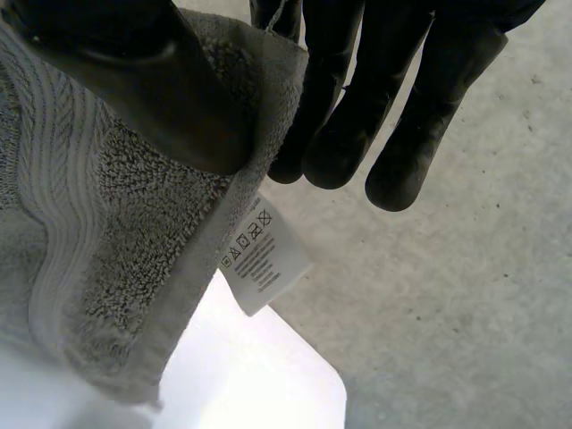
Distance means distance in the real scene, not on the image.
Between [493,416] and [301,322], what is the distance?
42.3cm

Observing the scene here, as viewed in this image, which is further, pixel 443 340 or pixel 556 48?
pixel 443 340

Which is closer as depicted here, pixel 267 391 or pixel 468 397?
pixel 267 391

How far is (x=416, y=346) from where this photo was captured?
71.2cm

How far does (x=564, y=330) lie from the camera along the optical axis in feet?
2.121

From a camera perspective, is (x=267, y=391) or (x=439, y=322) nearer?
(x=267, y=391)

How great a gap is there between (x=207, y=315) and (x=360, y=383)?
38.4 centimetres

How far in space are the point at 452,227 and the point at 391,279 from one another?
0.153 meters

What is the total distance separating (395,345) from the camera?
72.2 centimetres

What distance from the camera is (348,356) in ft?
2.461

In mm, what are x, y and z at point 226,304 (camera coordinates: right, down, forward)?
(-106, 175, 663)

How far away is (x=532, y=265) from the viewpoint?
0.643 m

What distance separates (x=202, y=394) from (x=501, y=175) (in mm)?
612

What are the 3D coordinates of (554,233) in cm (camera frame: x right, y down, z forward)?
(48.8, 4.0, 62.6)

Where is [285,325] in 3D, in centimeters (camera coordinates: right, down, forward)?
(0.6, 24.5, 75.6)

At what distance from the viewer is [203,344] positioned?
1.768 ft

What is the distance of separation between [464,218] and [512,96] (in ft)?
0.748

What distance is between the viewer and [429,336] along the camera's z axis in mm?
703

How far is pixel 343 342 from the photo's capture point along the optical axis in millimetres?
748

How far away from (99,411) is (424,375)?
0.614 metres

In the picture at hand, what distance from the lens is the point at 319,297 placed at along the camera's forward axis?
29.27 inches
